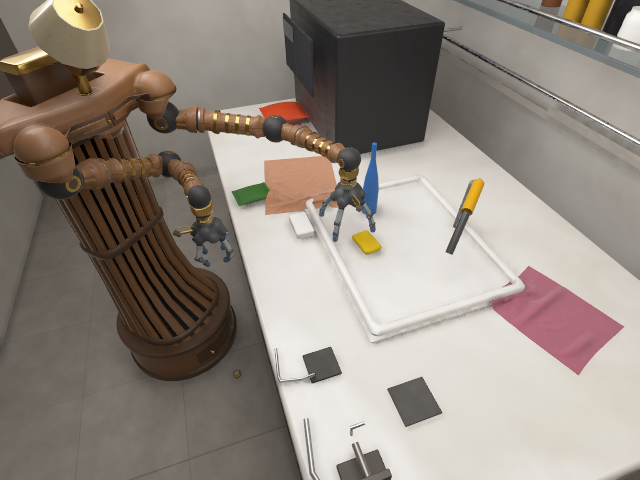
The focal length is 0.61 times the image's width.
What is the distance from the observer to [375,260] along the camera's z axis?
158.1 cm

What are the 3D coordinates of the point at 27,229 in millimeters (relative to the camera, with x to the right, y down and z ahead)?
(-2177, -78, 2961)

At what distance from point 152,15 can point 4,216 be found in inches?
66.67

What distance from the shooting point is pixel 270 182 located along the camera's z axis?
199.7 centimetres

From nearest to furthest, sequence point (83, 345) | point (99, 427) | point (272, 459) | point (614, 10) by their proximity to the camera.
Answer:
1. point (614, 10)
2. point (272, 459)
3. point (99, 427)
4. point (83, 345)

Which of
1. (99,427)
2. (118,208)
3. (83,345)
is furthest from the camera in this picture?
(83,345)

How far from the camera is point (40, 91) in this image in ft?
4.232

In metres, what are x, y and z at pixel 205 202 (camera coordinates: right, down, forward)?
(-0.386, -0.126, 1.340)

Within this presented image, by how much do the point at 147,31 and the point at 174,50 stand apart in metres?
0.204

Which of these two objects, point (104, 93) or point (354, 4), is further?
point (354, 4)

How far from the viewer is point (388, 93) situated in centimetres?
197.4

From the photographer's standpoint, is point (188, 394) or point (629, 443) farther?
point (188, 394)

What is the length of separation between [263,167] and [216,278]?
70.4 cm

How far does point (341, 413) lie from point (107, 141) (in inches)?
50.74

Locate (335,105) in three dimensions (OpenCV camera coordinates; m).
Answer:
(0.075, -0.655, 1.936)

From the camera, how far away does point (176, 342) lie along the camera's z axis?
77.87 inches

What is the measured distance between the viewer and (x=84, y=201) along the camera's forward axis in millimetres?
1518

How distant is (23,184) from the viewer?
3072 mm

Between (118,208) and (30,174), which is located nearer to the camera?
(30,174)

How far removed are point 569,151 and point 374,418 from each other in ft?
5.696

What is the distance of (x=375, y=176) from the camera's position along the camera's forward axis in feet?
5.436

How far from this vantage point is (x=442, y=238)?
1.666 m

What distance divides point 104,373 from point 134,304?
0.594 meters
